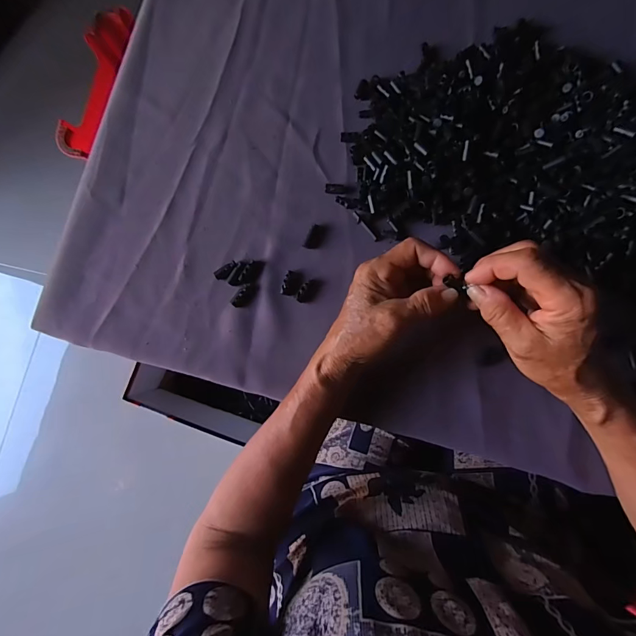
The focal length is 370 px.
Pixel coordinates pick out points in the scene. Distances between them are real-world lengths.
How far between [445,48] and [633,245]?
26.4 cm

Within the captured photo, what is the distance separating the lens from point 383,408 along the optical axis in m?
0.342

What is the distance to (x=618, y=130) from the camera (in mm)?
329

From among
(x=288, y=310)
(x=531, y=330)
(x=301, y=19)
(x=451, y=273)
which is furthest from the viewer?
(x=301, y=19)

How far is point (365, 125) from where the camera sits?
375 mm

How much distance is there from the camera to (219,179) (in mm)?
390

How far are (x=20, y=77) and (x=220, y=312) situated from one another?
136.5cm

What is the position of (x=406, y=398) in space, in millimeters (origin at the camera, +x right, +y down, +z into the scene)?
(81, 74, 341)

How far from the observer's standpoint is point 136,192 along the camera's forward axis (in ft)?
1.297

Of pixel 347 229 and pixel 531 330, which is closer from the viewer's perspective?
pixel 531 330

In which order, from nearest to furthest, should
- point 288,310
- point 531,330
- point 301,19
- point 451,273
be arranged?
point 531,330 → point 451,273 → point 288,310 → point 301,19

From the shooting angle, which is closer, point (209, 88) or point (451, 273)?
point (451, 273)

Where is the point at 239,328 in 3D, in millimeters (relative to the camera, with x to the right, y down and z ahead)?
(-78, 10, 367)

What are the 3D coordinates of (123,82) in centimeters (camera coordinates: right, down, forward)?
(-21.2, -25.7, 40.6)

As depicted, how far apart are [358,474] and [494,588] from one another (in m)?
0.174

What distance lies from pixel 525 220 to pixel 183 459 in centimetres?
209.4

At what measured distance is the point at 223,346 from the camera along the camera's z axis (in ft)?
1.201

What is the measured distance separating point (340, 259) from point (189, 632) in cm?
30.2

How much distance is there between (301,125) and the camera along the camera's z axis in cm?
38.7

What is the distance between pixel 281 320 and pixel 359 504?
0.651 ft

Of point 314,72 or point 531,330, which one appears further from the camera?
point 314,72

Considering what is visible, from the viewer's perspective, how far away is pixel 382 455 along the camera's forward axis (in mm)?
439

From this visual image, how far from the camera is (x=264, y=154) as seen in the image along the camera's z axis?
388 mm
